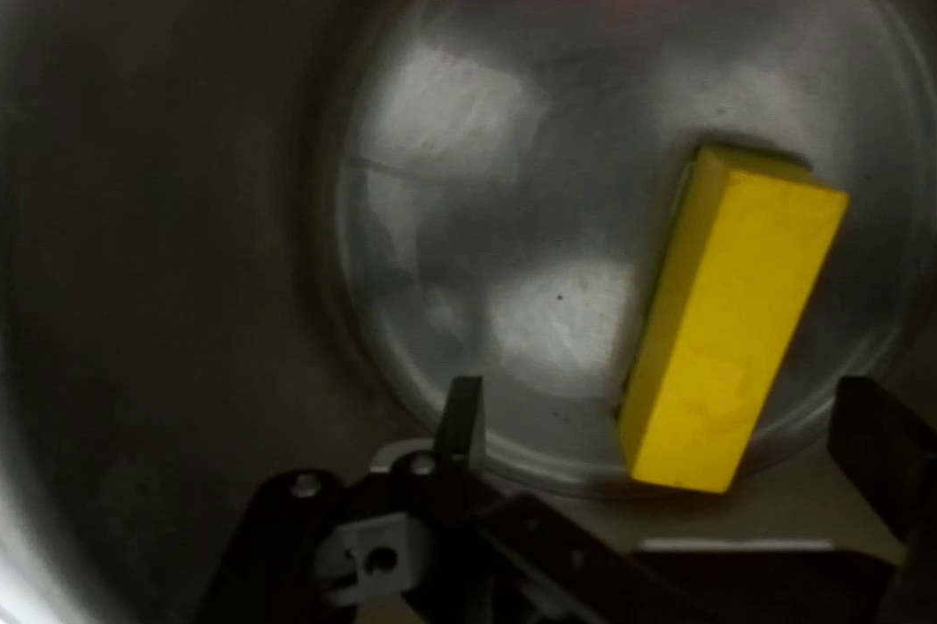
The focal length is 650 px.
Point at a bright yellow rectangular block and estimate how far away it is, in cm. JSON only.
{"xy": [760, 213], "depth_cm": 13.5}
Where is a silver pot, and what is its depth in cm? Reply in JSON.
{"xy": [323, 196], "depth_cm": 15.8}
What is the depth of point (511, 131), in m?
0.155
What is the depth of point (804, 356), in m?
0.181
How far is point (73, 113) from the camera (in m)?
0.089
